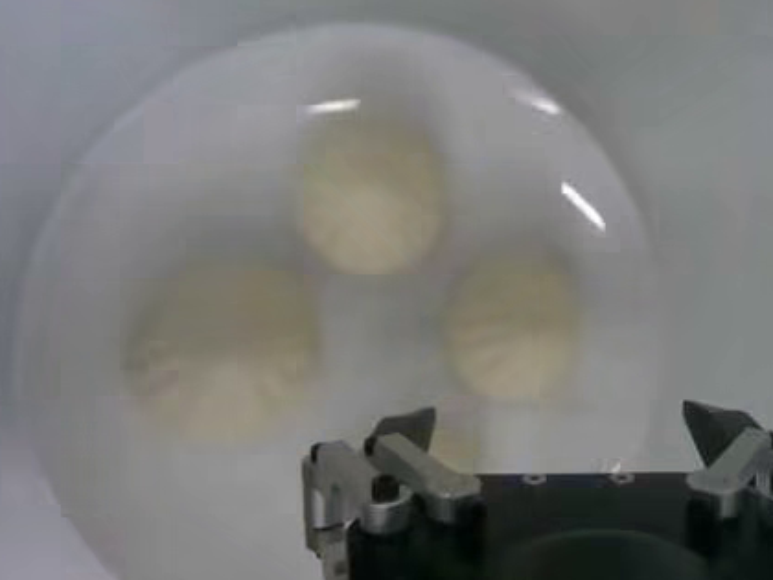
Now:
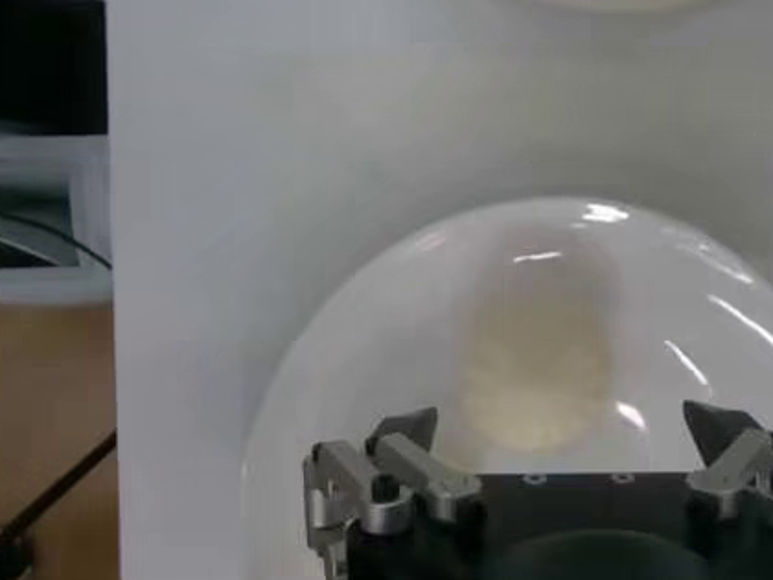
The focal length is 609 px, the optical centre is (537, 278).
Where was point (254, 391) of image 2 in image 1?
[25, 254]
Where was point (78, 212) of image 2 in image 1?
out of view
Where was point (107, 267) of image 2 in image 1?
out of view
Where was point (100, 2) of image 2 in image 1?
out of view
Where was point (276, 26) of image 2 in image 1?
out of view
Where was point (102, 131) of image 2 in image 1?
out of view
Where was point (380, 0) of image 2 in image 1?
out of view
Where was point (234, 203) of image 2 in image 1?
out of view
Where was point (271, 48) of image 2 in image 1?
out of view
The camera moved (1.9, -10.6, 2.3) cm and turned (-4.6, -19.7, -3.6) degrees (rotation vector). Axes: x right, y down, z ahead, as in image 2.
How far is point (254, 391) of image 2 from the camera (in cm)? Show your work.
Same point in image 1: (25, 254)
Lens distortion: too large to triangulate
Depth: about 31.3 cm
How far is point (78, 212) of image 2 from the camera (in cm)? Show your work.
Same point in image 1: out of view, so can't triangulate
Depth: about 76.7 cm
